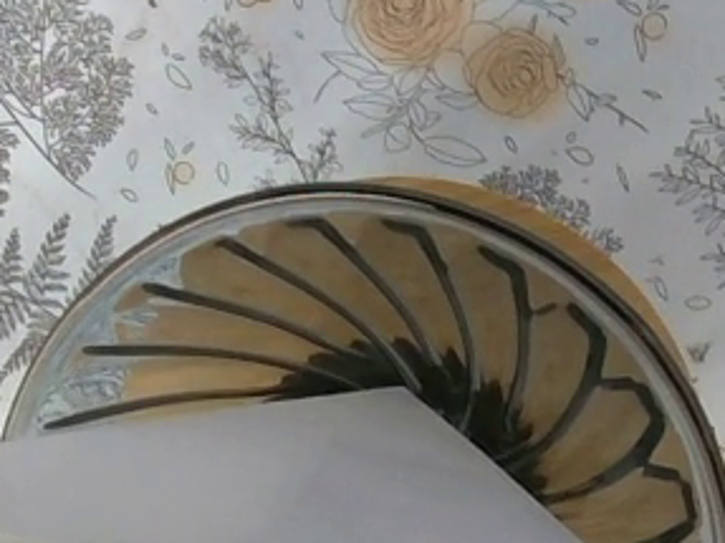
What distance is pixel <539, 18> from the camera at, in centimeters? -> 32.6 cm.
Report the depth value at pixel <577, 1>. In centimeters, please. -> 32.4 cm.
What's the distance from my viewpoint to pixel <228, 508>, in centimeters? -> 11.4 cm.
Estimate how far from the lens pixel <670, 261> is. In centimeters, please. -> 32.0 cm.
